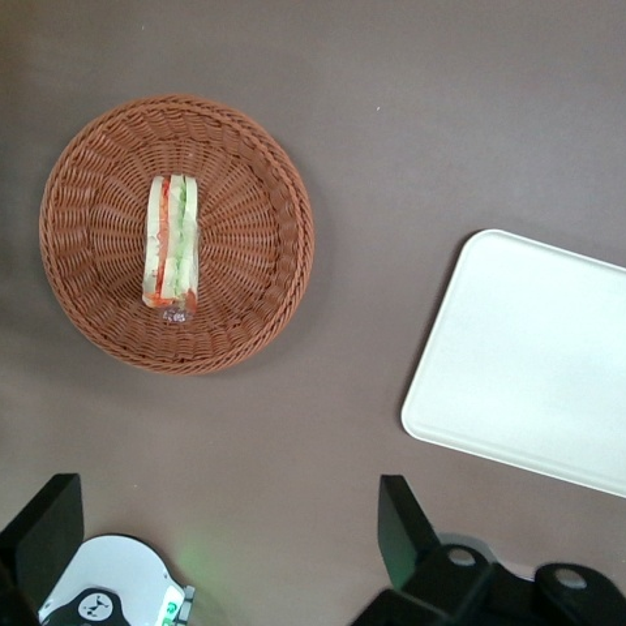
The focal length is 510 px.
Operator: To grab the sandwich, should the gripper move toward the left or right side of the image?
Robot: left
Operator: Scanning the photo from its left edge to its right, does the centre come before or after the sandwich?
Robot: after
